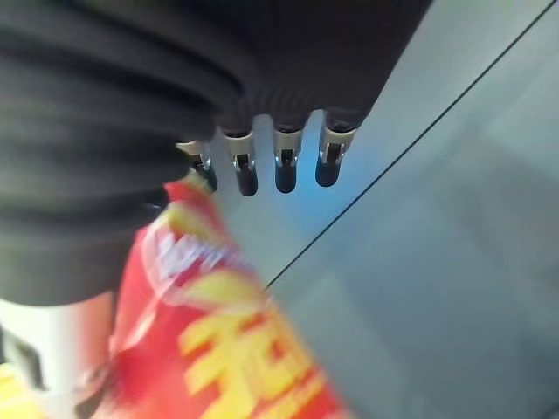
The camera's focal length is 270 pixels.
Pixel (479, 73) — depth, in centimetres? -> Roughly 26.6 cm from the viewpoint.
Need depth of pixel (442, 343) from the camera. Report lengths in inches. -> It's 9.1 in away.
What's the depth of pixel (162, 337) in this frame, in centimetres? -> I'd estimate 10.9 cm.
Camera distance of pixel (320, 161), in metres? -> Around 0.139 m.
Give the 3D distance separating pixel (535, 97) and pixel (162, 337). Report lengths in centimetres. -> My estimate is 35.2 cm.
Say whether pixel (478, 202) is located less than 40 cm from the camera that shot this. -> yes
